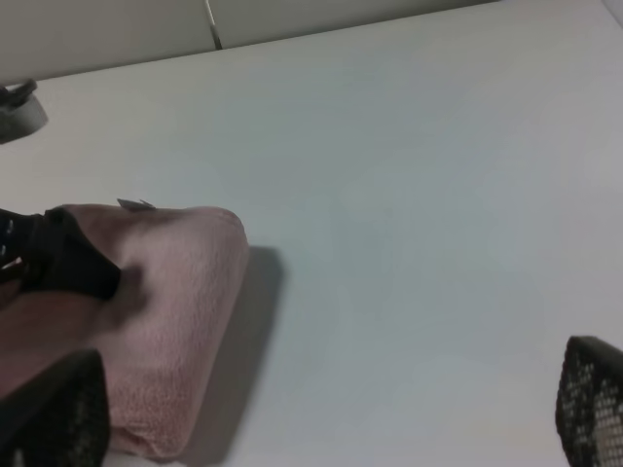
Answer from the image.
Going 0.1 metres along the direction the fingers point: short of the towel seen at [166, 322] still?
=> Yes
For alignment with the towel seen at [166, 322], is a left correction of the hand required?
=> Yes
